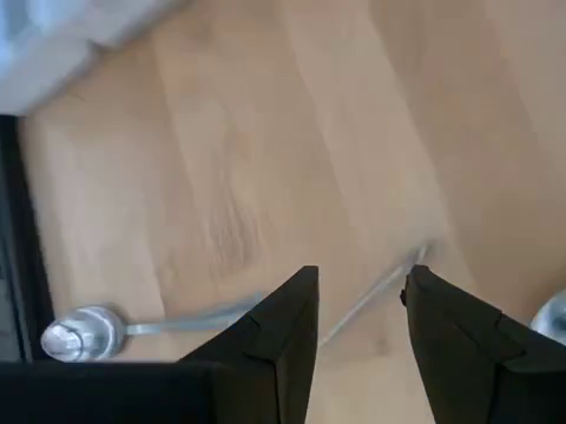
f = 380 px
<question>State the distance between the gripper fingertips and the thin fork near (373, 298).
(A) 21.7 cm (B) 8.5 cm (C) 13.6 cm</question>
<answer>B</answer>
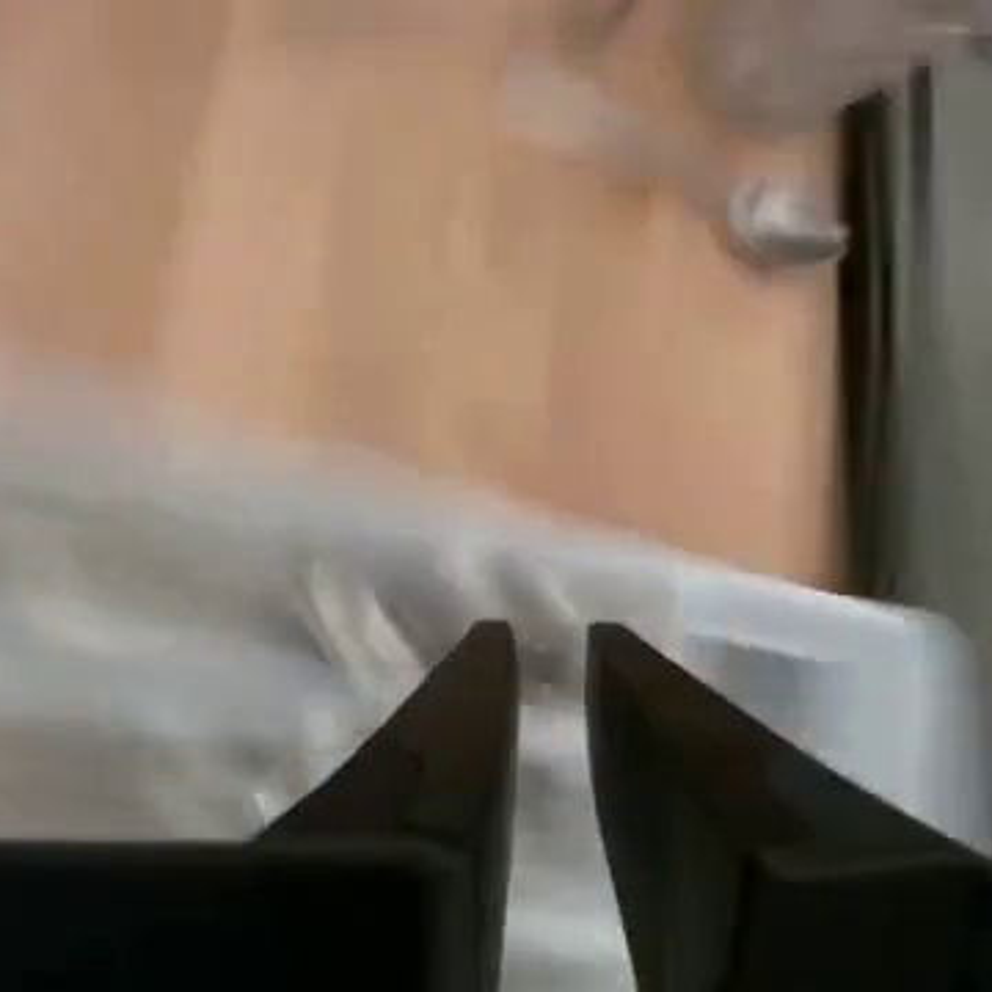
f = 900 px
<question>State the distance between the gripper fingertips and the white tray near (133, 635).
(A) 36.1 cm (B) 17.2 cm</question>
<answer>B</answer>
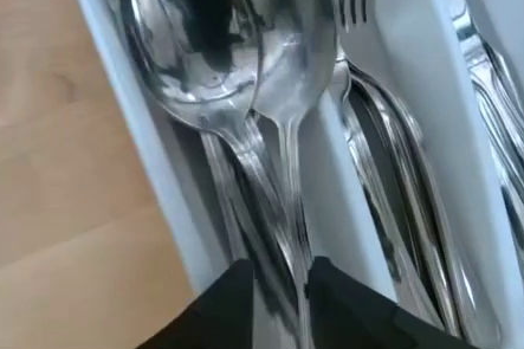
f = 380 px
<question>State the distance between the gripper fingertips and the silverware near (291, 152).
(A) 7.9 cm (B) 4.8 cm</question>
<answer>B</answer>
